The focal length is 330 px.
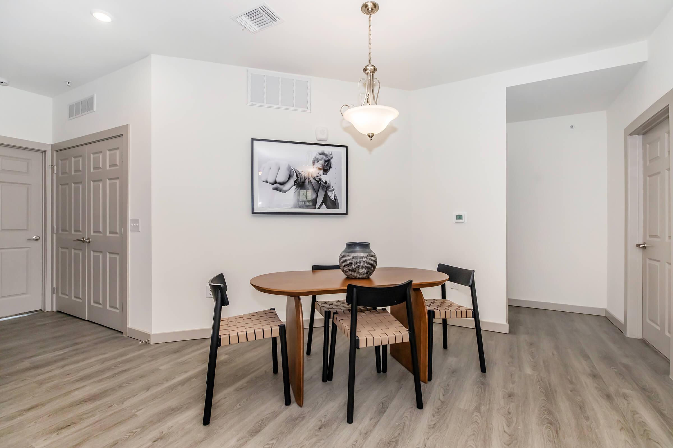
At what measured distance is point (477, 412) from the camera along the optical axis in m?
1.91

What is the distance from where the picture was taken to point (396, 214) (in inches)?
150

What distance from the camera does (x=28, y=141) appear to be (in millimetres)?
3854

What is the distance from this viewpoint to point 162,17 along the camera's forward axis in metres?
2.50

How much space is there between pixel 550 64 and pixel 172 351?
4368 millimetres

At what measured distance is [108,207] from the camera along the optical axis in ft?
11.1

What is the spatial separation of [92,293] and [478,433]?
12.8ft

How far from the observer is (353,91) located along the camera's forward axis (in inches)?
143

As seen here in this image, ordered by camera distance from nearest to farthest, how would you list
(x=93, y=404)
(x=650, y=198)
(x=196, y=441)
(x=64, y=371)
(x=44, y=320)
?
(x=196, y=441), (x=93, y=404), (x=64, y=371), (x=650, y=198), (x=44, y=320)

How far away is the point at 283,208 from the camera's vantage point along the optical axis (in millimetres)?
3354

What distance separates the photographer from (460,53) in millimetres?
3008

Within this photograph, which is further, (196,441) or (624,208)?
(624,208)

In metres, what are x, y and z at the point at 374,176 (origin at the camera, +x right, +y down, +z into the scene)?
(0.43, -0.54, 3.71)

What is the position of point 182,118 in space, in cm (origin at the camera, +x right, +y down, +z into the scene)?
(-147, -101, 311)

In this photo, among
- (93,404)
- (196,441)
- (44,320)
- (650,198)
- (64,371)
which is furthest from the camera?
(44,320)

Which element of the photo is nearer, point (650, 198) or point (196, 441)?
point (196, 441)

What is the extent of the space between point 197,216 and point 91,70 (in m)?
1.91

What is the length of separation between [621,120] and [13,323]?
22.6 ft

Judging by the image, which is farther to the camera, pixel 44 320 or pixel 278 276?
pixel 44 320

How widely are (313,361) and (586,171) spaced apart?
395 cm

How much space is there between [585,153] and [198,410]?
4.84 metres

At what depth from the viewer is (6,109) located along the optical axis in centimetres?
372

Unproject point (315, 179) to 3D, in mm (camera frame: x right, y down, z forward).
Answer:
(-219, -470, 3471)
